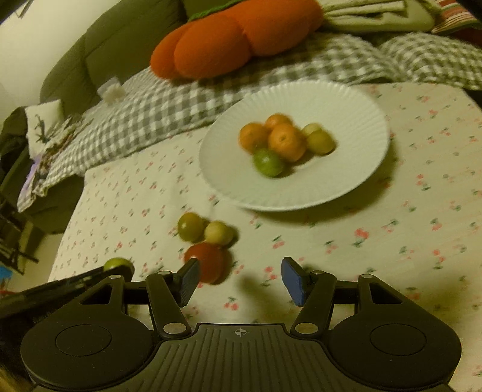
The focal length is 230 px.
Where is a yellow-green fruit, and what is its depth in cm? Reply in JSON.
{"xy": [218, 233], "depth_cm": 21.3}
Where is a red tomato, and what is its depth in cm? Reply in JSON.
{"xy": [210, 256], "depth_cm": 19.5}
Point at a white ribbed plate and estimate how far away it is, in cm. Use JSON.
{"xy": [352, 117], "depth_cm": 21.9}
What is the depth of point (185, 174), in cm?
30.7
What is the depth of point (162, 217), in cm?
27.8
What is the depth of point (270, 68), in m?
0.315
